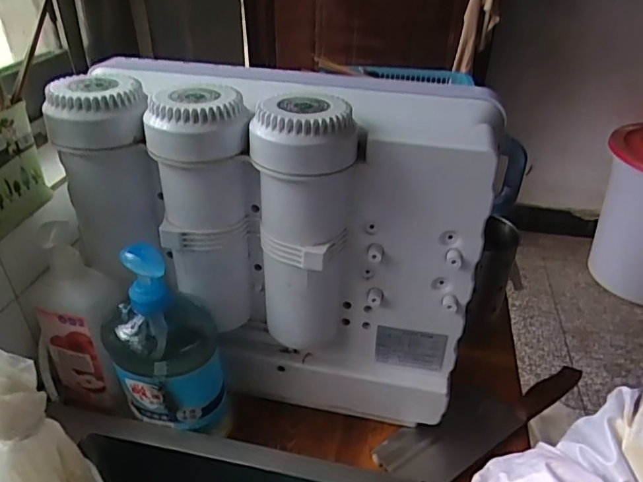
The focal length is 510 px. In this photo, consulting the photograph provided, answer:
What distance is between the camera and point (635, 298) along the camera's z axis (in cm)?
191.1

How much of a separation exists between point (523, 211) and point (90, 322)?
6.468 ft

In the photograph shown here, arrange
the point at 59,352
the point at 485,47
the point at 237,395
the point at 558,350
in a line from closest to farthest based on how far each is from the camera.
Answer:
the point at 59,352, the point at 237,395, the point at 558,350, the point at 485,47

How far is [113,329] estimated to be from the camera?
0.520m

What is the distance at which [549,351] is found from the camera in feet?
5.420

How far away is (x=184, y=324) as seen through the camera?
1.769 ft

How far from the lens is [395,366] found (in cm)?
59.8

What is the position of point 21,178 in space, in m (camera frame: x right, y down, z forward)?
(-0.317, -0.066, 0.534)

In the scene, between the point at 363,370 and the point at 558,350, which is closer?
the point at 363,370

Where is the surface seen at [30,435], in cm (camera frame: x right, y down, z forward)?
(-17.1, 11.4, 29.7)

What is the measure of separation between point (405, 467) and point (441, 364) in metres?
0.127

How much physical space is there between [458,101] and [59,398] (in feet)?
1.847

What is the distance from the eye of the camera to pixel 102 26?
0.718 m

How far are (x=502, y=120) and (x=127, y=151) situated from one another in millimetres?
375

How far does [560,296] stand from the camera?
75.94 inches

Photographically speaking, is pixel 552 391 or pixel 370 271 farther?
pixel 552 391

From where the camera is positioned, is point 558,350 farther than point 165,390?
Yes

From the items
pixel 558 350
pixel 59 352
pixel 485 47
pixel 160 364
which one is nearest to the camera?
pixel 160 364

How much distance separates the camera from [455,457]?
600 millimetres

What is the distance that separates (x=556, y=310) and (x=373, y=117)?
1574 mm

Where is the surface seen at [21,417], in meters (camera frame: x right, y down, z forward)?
(-0.173, 0.102, 0.292)

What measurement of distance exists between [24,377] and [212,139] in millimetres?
247

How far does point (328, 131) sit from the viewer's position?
0.439m
